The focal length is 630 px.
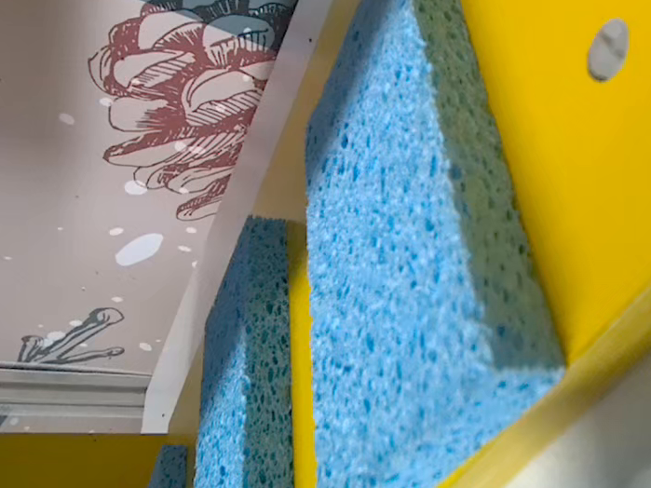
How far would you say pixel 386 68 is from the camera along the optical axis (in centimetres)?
14.6

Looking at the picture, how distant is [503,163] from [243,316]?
148 millimetres

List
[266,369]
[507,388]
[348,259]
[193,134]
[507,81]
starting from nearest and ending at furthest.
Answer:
[507,388] < [507,81] < [348,259] < [266,369] < [193,134]

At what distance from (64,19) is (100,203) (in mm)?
187

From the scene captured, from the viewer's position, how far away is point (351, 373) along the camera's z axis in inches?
5.55

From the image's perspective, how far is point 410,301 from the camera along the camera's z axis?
0.120 meters

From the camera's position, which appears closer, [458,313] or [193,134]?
[458,313]

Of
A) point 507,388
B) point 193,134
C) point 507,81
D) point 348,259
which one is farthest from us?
point 193,134

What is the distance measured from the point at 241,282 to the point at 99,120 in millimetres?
331

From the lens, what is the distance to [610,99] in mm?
91

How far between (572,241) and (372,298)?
5.0cm

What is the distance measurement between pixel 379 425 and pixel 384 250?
0.032 m

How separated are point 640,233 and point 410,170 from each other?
53mm

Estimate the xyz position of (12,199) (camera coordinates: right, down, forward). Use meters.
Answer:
(-0.258, -0.040, 0.621)

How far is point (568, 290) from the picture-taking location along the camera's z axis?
0.315 feet

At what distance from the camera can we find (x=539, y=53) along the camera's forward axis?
11.0 cm

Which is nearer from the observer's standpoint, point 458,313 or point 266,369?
point 458,313

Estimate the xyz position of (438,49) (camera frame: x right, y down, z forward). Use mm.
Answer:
(24, -39, 130)

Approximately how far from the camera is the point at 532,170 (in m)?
0.109

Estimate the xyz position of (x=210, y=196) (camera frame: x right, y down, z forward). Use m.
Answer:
(-0.096, -0.044, 0.611)

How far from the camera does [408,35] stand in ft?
0.448

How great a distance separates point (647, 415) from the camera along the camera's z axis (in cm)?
9.2
